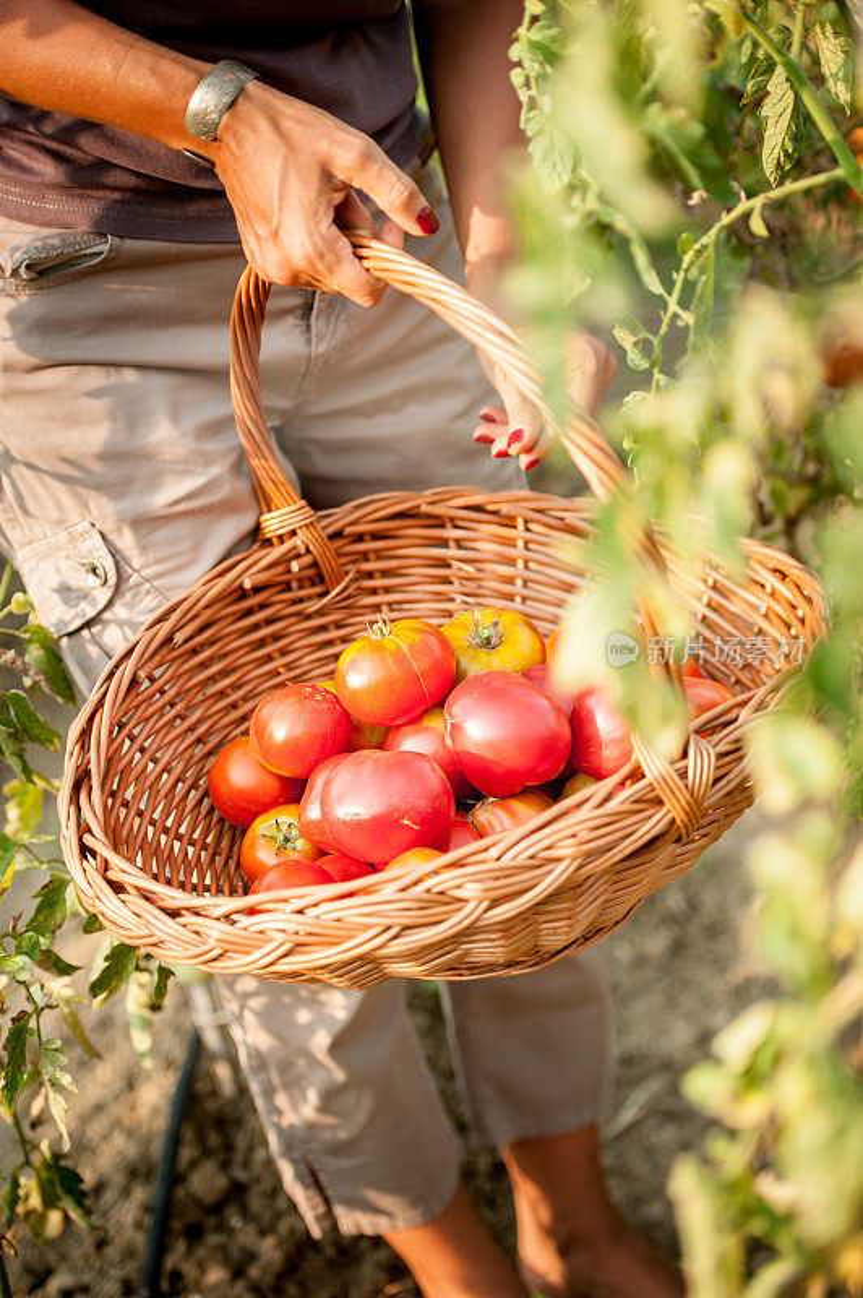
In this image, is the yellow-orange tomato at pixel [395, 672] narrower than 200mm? Yes.
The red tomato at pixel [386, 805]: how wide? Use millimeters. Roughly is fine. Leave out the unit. 77
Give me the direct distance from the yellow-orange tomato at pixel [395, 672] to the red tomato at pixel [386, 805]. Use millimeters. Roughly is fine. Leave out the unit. 116
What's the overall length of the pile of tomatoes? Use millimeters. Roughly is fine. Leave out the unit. 306
